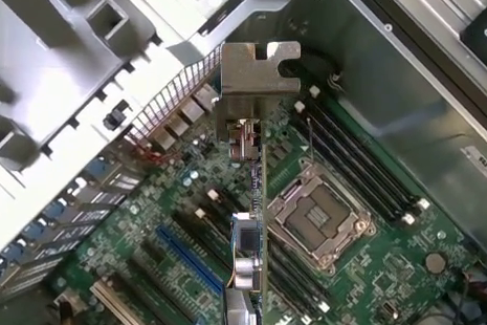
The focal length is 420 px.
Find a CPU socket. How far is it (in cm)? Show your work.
Position in the image: (319, 217)
Endpoints: (287, 187), (346, 247)
Apparent size = sqrt((346 - 287)^2 + (247 - 187)^2) = 84 px
Physical size ≈ 8.0 cm
Depth = focal length * physical size / apparent size = 420 * 8.0 / 84 = 40.0 cm
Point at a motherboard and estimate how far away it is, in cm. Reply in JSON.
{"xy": [356, 272], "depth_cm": 40.1}
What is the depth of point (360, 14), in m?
0.250
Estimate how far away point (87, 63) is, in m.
0.412
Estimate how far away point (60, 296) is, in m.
0.378
